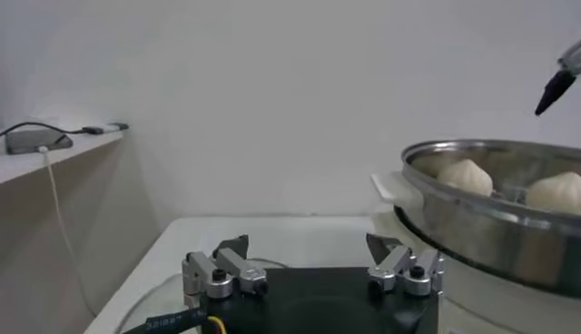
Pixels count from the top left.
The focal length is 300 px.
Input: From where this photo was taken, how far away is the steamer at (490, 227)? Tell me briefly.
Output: 27 centimeters.
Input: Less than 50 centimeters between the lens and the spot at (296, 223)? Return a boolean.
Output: false
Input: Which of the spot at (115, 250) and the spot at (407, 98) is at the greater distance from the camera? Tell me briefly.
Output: My answer is the spot at (115, 250).
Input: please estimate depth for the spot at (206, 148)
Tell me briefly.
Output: I'd say 66 centimeters.
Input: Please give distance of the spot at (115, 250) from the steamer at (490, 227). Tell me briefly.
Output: About 80 centimeters.
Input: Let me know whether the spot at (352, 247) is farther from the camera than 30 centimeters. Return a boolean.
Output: true
